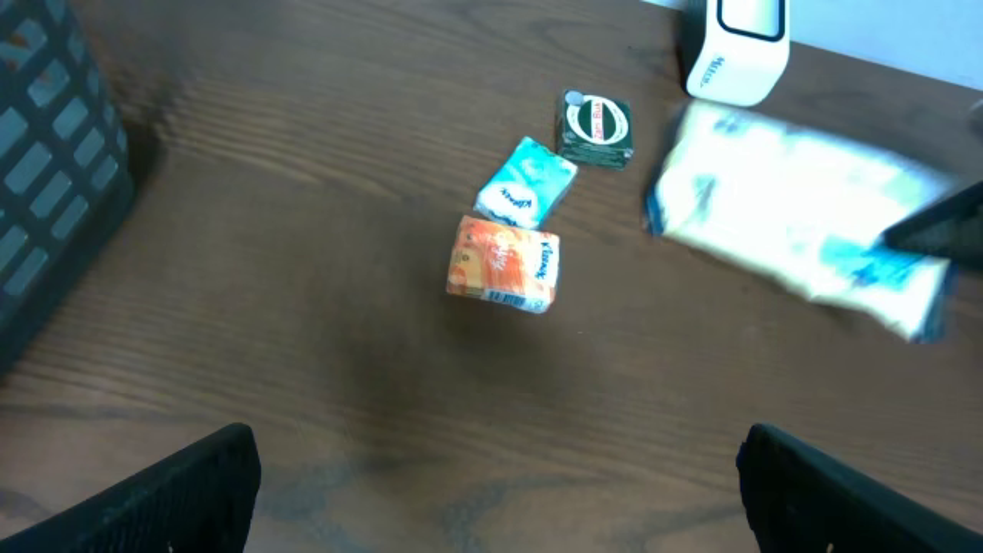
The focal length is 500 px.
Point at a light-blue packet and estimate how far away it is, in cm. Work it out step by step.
Location: (524, 191)
Edges: (501, 169), (552, 208)
Size in pixels = √((552 − 501)² + (208 − 169)²) = 64 px
True size ≈ 4.9 cm
Depth = focal length × true size ÷ size in pixels = 500 × 4.9 ÷ 64 = 38.3 cm
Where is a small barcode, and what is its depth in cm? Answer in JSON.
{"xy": [513, 300], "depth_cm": 35.0}
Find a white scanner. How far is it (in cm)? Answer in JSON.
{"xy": [734, 29], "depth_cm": 46.5}
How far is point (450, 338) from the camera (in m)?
0.341
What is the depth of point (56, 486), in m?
0.262
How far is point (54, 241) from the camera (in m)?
0.272
